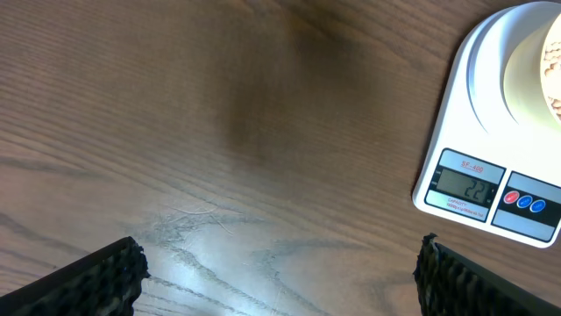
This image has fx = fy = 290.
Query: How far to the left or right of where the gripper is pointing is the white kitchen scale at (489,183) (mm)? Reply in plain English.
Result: Relative to the jaws, the side-to-side position of the white kitchen scale at (489,183) is 195 mm right.
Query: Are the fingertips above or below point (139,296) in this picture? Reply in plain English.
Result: The fingertips appear above point (139,296) in the picture.
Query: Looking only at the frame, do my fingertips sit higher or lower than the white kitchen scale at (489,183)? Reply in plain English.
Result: In the frame, the fingertips appear lower than the white kitchen scale at (489,183).
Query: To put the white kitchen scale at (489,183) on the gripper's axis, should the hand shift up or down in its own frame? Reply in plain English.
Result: In the end effector's frame, the vertical direction toward the white kitchen scale at (489,183) is down.
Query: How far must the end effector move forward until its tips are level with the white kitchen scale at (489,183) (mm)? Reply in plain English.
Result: To be level with the white kitchen scale at (489,183), the gripper must still advance 158 mm.
